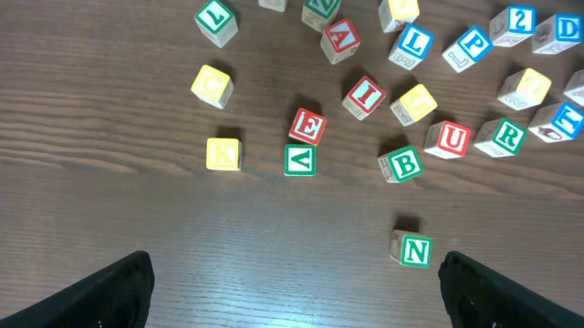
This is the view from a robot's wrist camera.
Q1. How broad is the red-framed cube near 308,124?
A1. 1.2 inches.

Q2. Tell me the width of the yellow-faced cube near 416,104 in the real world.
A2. 1.6 inches.

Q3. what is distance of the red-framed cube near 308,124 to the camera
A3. 11.6 inches.

